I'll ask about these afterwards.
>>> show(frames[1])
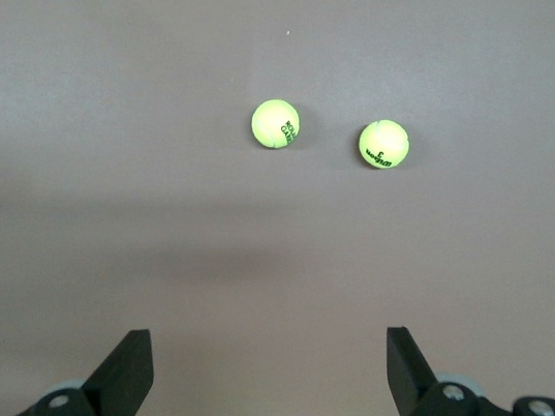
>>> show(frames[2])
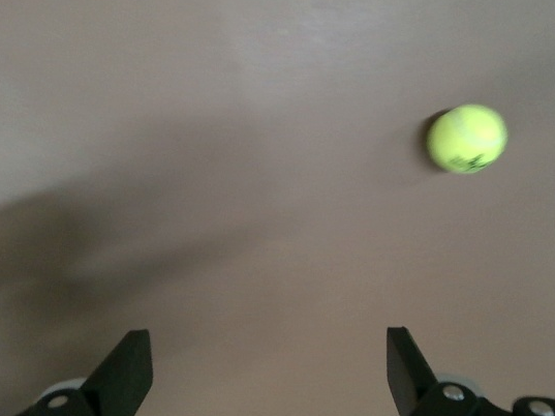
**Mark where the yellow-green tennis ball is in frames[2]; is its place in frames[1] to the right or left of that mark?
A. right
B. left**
B. left

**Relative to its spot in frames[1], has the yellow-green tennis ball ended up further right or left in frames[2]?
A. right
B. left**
A. right

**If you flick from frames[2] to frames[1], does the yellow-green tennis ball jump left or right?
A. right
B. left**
B. left

